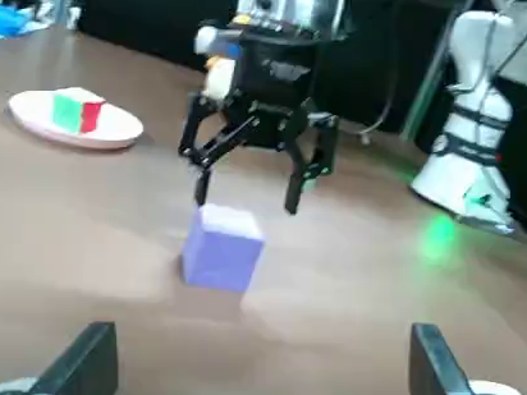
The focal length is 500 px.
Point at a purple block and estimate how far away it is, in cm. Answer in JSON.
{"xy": [227, 242], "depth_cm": 45.0}
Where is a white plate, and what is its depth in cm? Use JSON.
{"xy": [118, 131], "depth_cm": 75.3}
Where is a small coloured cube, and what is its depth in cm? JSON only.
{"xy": [76, 110], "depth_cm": 69.1}
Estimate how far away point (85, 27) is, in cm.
147.9
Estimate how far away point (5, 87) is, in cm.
79.7
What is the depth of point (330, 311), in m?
0.506
